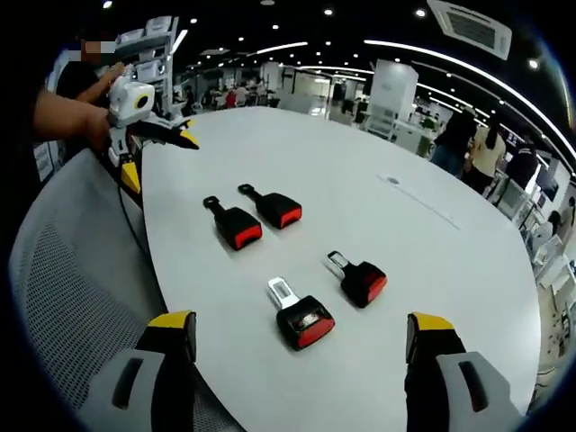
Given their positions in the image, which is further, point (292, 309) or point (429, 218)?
point (429, 218)

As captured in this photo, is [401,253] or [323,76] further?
[323,76]

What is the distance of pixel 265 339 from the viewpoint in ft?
0.60

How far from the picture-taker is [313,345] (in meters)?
0.18

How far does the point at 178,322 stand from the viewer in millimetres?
85

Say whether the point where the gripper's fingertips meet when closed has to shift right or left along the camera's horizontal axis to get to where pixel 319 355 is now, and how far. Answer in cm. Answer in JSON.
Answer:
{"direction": "right", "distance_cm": 2.5}

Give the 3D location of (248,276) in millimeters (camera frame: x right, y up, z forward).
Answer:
(-61, -71, 245)

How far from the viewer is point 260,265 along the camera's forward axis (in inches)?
10.33

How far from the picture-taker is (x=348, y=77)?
5034 mm

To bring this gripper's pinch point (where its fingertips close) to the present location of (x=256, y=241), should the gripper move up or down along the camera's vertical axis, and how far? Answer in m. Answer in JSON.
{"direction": "up", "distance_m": 0.034}

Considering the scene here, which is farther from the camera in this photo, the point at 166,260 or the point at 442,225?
the point at 442,225

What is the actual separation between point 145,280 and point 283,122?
1043 mm

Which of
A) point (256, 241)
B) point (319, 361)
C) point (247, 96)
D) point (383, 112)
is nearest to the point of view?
point (319, 361)

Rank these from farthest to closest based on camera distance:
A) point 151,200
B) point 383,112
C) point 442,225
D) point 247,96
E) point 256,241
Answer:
point 247,96 > point 383,112 > point 442,225 > point 151,200 > point 256,241

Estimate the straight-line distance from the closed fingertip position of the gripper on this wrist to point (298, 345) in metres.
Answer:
0.08

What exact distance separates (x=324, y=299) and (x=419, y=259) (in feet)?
0.70

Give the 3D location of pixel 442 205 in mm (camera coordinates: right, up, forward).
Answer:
(499, 61, 501)

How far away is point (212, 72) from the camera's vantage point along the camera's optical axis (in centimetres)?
436.8

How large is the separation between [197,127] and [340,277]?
3.308ft

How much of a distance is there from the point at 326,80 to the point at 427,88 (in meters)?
3.46

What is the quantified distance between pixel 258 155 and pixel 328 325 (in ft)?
1.71

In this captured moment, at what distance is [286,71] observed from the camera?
15.284 feet

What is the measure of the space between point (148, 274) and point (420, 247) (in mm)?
498

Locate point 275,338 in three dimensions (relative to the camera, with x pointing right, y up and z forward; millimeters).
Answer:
(-20, -129, 187)

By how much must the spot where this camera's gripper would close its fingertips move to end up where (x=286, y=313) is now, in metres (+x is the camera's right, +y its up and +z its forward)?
(-0.012, -0.036, 0.066)

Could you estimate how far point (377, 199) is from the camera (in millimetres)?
447

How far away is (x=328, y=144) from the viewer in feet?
2.45
